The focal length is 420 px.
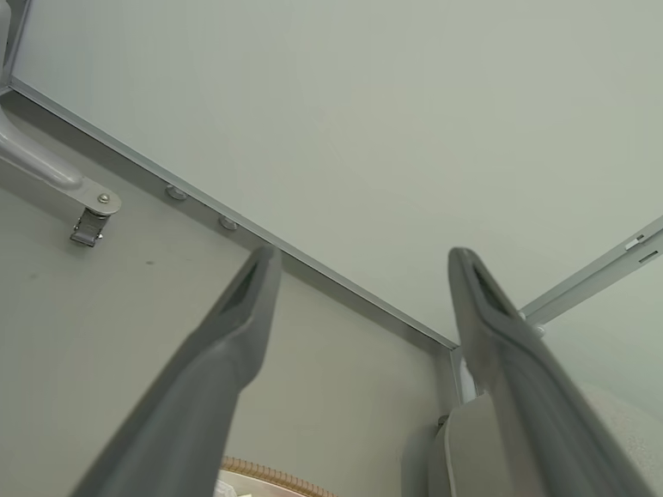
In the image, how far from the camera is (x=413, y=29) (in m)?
0.567

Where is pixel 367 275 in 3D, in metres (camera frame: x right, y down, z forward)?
(0.072, 0.053, 0.826)

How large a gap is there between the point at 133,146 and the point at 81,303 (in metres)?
0.272

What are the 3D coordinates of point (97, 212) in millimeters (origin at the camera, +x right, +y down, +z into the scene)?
(-334, -51, 612)

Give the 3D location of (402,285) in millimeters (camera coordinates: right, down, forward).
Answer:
(144, 75, 836)

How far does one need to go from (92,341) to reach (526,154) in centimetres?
69.3

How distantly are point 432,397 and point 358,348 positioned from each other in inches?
8.29

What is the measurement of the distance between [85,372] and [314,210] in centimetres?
42.2

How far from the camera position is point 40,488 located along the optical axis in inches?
16.73

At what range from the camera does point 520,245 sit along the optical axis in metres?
0.757

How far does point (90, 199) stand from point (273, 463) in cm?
46.5

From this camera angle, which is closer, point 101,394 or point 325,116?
point 101,394

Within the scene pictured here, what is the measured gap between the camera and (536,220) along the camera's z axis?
722 millimetres

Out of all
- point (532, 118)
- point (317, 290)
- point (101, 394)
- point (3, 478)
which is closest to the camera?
point (3, 478)

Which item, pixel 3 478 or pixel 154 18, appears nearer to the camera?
pixel 3 478

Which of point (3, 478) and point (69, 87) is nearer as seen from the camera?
point (3, 478)

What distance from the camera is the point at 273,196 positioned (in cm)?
73.8

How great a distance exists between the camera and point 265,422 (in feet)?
2.078

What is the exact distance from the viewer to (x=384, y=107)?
633 millimetres

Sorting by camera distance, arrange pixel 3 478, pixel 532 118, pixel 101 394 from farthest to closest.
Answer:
pixel 532 118, pixel 101 394, pixel 3 478

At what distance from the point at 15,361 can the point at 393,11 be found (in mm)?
639

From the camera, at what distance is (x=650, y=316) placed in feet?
2.707

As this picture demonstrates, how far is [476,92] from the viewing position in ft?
1.994
